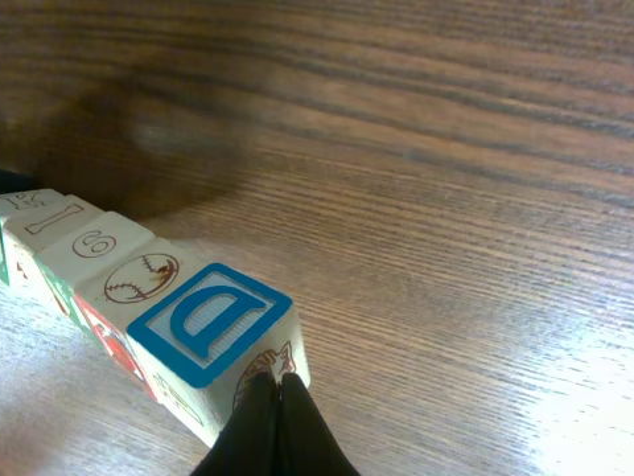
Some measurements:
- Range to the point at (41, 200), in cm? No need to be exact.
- about 17 cm
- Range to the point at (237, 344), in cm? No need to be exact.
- about 9 cm
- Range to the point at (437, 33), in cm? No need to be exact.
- about 13 cm
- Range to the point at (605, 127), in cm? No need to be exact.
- about 13 cm
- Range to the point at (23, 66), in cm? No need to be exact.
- about 17 cm
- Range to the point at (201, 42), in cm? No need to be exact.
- about 15 cm
